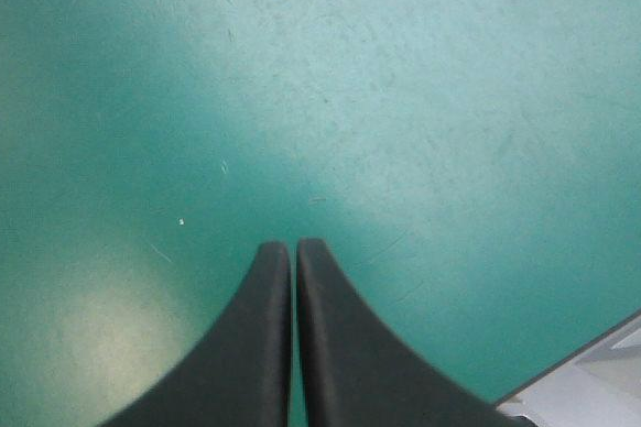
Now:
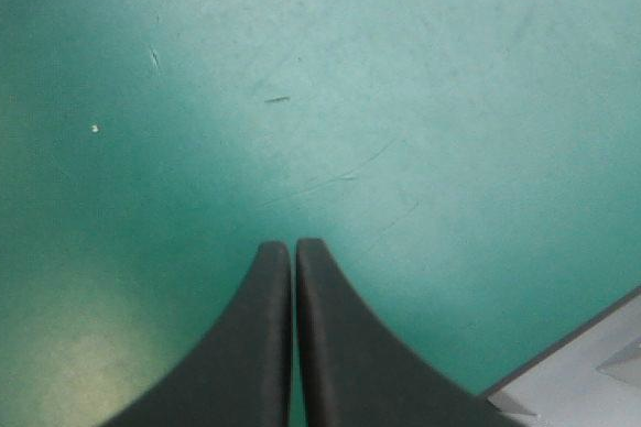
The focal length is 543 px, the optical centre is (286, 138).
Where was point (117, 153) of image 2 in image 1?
[198, 241]
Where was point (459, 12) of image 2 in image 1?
[457, 133]
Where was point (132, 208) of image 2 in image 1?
[211, 283]
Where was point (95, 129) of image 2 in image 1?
[182, 222]
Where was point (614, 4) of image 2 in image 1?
[577, 128]
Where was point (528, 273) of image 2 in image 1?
[503, 334]
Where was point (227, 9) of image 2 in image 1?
[278, 129]
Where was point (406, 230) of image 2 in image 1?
[414, 302]
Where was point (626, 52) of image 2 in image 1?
[584, 166]
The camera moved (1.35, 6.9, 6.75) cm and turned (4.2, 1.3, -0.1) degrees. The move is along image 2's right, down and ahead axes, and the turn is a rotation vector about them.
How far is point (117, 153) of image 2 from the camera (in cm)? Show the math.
Match in image 1: (198, 241)
Lens distortion: small
Corrected for the turn = (198, 241) rotated by (-4.2, -1.3, 0.1) degrees = (183, 283)
Parallax in y = 283 − 153 = 130 px
Pixels from centre = 283 − 138 = 145 px
Depth = (focal length × move down − pixels from centre × move ahead) / parallax = (543 × 6.9 − 145 × 6.75) / 130 = (3746.7 − 978.75) / 130 = 2767.95 / 130 = 21.3 cm
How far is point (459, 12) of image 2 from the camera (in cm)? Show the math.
Match in image 1: (457, 133)
Lens distortion: small
Corrected for the turn = (457, 133) rotated by (-4.2, -1.3, 0.1) degrees = (444, 173)
Parallax in y = 173 − 12 = 161 px
Pixels from centre = 173 − 138 = 35 px
Depth = (focal length × move down − pixels from centre × move ahead) / parallax = (543 × 6.9 − 35 × 6.75) / 161 = (3746.7 − 236.25) / 161 = 3510.45 / 161 = 21.8 cm
